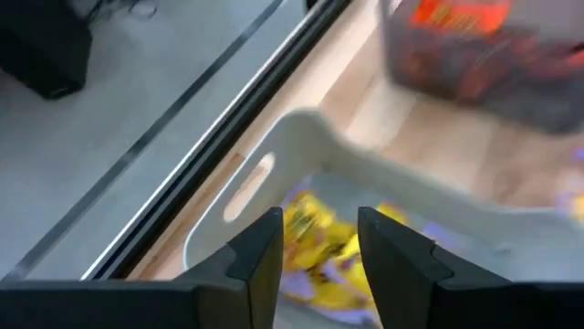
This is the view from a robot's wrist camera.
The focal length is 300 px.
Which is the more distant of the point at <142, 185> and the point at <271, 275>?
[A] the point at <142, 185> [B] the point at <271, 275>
[A] the point at <142, 185>

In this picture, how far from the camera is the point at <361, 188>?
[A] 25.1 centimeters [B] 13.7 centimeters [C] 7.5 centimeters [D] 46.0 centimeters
[A] 25.1 centimeters

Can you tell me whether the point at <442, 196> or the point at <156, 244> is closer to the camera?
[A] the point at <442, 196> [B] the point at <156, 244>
[A] the point at <442, 196>

